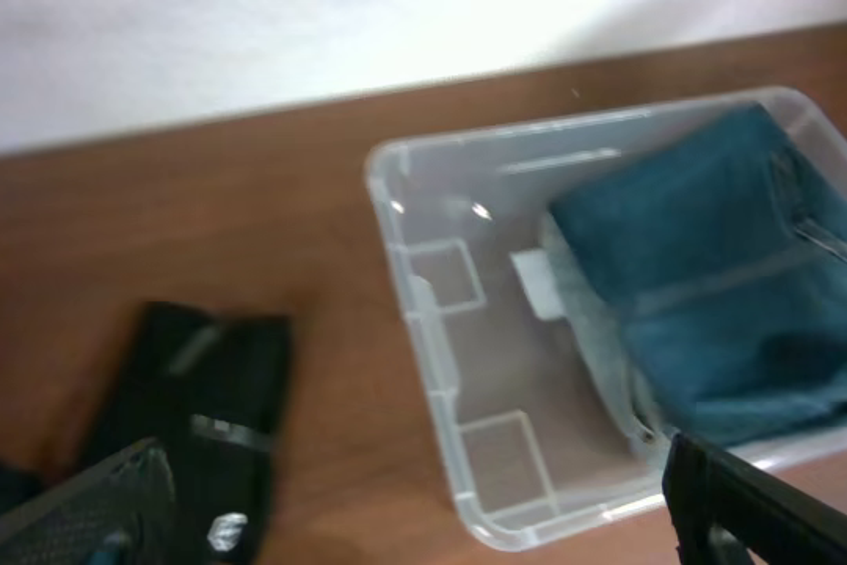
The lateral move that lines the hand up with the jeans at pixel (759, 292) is 24.9cm to the right.
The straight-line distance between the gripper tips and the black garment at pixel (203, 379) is 31.5cm.
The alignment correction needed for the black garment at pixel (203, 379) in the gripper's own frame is 15.8cm to the left and 15.1cm down.
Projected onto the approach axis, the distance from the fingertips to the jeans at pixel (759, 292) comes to 26.1cm.
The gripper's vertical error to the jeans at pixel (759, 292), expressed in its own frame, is 9.7cm down.
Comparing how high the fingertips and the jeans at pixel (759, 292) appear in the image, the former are lower.
